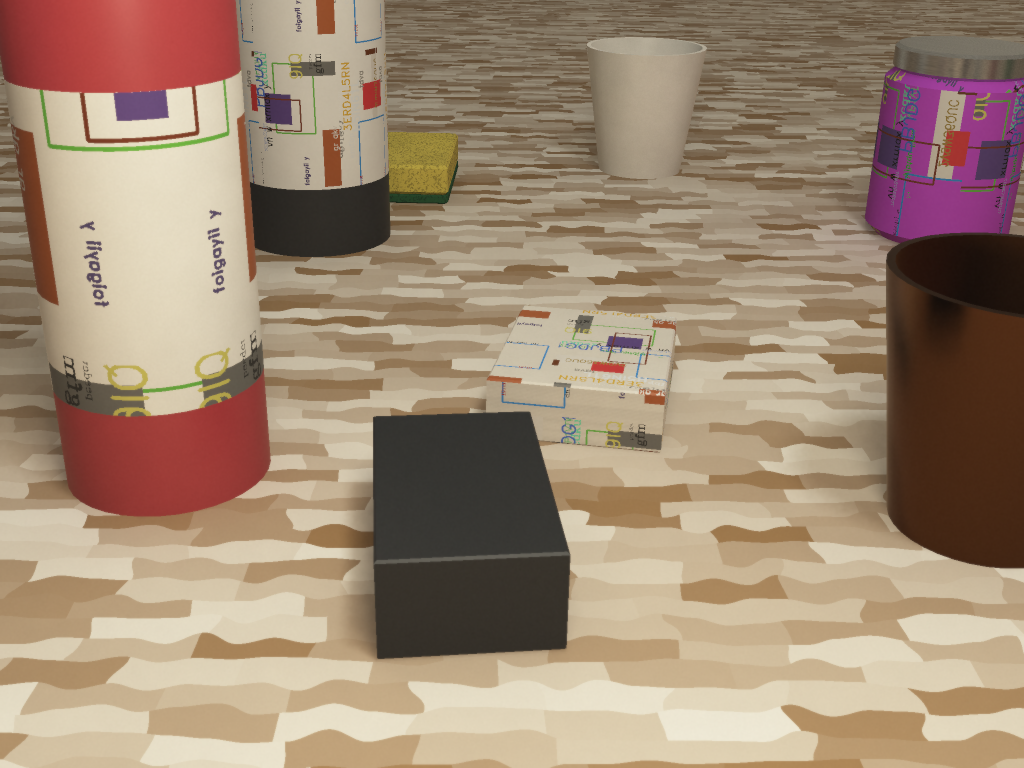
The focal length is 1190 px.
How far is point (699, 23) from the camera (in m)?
1.640
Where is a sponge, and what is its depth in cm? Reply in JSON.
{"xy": [422, 166], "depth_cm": 79.2}
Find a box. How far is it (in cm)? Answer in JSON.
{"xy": [465, 537], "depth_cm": 35.2}
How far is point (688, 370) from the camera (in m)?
0.553
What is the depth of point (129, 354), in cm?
40.1
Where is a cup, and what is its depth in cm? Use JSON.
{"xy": [643, 103], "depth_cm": 84.0}
